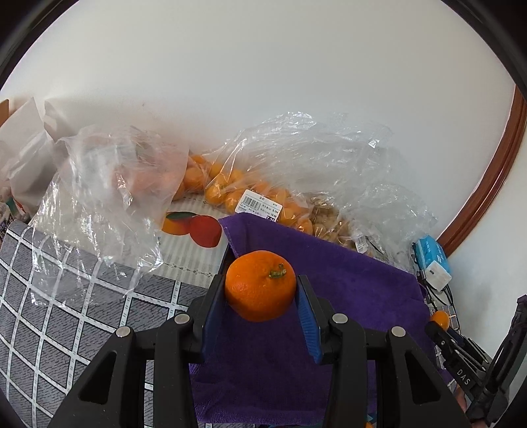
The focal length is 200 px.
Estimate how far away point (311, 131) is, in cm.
24.4
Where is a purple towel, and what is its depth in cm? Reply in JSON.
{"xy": [346, 273], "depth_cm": 26.3}
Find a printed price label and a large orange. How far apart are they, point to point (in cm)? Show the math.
Printed price label: at (260, 205), depth ~ 27.3 cm
Large orange: at (260, 284), depth ~ 10.1 cm
Gap in the image plane ~ 6.0 cm
Depth gap = 27.3 - 10.1 = 17.2 cm
Straight-line distance = sqrt(gap in the image plane**2 + depth gap**2) = sqrt(6.0**2 + 17.2**2) = 18.2 cm
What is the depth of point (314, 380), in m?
0.151
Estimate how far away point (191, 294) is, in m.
0.176
